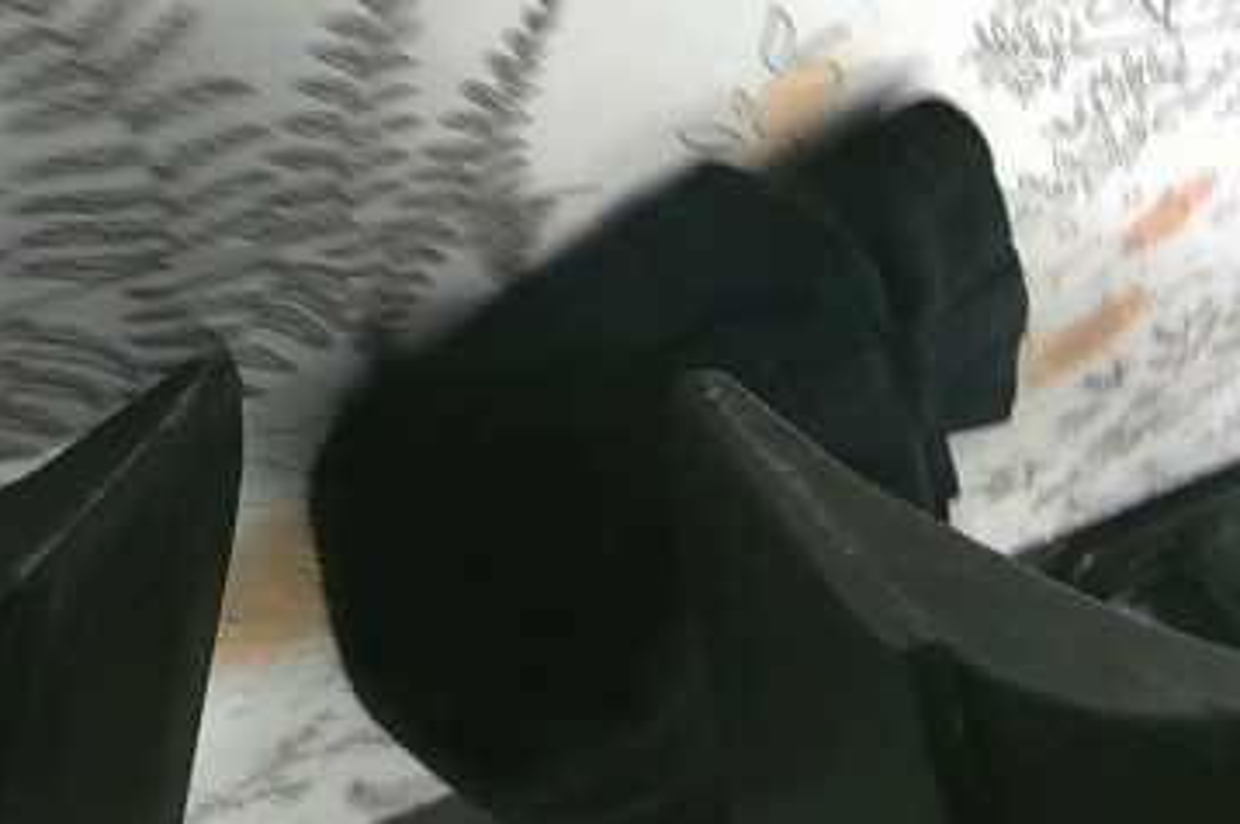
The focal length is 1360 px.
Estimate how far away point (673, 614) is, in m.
0.152
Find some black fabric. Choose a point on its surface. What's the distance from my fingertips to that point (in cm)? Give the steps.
Where the fingertips would meet: pixel (452, 398), depth ≈ 14.9 cm
Black fabric: pixel (497, 531), depth ≈ 15.6 cm
Forward = object depth - fingertip depth = 15.6 - 14.9 = 0.7 cm
Right of the fingertips ≈ 0.5 cm
Down from the fingertips ≈ 1.6 cm
Total distance = √(forward² + right² + down²) = √(0.7² + 0.5² + 1.6²) = 1.8 cm
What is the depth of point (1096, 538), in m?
0.435
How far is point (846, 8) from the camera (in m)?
0.157
